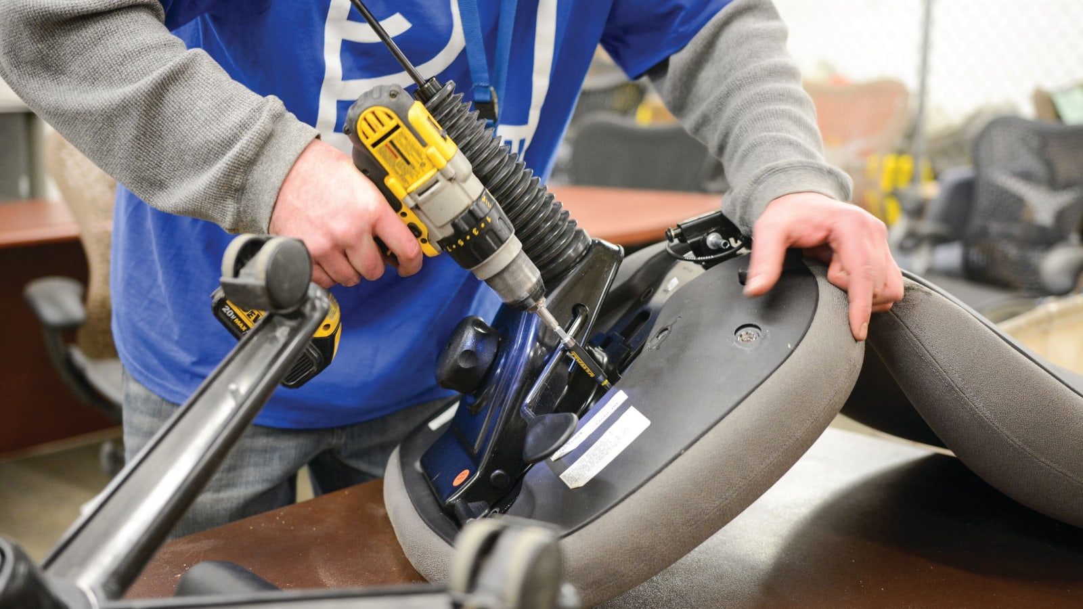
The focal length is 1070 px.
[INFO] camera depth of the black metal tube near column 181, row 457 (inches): 25
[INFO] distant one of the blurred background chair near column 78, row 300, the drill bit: blurred background chair
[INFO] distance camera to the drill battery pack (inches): 34
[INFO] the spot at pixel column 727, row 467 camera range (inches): 29
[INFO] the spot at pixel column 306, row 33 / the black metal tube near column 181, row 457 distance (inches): 17
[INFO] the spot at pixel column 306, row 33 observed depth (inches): 36
